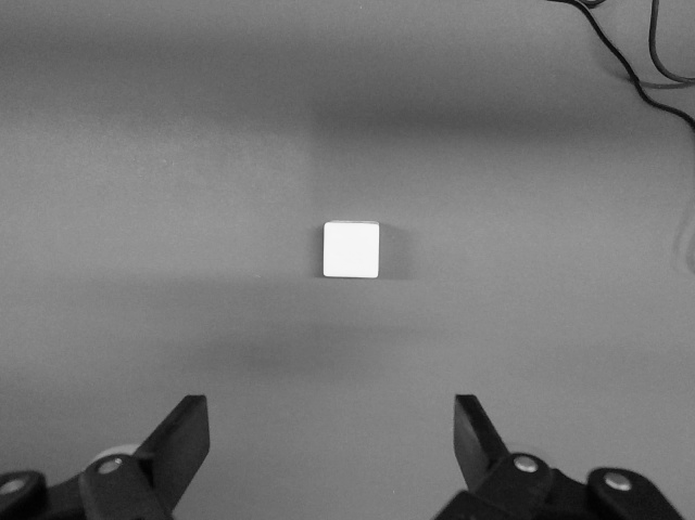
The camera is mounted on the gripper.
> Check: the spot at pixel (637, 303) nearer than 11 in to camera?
no
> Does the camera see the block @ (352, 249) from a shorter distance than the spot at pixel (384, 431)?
yes
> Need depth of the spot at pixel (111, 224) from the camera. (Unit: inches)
I'd say 17.5 in.
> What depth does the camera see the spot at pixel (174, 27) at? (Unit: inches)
Looks like 16.2 in.
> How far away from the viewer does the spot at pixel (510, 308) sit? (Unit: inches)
Depth: 17.0 in.
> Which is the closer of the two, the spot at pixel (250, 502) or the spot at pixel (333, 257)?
The spot at pixel (333, 257) is the nearer one.
